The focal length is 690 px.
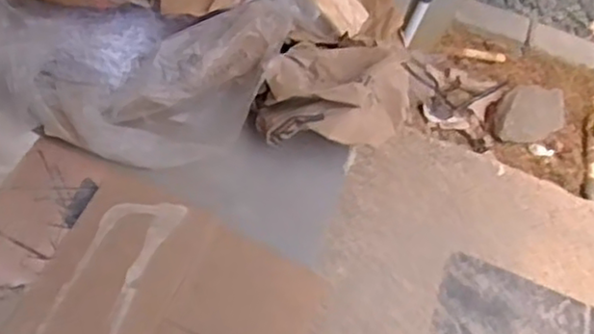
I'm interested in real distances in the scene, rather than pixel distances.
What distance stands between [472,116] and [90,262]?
3.455 ft

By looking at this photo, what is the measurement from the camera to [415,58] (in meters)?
1.85

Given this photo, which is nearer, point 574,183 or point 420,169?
point 420,169

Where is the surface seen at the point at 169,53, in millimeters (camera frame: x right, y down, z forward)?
(-233, -208, 1243)

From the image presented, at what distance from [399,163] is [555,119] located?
472 mm

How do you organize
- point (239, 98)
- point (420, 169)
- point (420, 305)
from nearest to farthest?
point (239, 98) < point (420, 305) < point (420, 169)

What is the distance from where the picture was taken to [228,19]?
4.260 ft

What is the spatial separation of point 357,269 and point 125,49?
0.65 m

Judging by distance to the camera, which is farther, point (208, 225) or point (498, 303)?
point (498, 303)

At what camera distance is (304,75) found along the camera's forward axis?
1295mm

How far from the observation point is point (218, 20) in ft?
4.22

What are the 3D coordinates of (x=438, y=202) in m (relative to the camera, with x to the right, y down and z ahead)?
(0.292, 0.073, 1.586)

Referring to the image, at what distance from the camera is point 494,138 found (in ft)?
5.91

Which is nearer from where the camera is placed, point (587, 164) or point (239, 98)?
point (239, 98)

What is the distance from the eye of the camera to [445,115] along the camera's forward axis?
1.78 metres

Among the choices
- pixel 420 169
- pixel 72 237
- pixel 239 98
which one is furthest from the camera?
pixel 420 169

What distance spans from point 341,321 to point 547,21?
111.8 cm

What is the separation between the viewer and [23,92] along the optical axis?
1.22m

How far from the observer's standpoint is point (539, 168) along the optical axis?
1.80m

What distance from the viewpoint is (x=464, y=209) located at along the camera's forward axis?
5.217ft

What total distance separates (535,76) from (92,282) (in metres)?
1.30

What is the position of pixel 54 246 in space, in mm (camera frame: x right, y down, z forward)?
(-427, 143, 1178)

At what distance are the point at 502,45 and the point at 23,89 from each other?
1.28 m
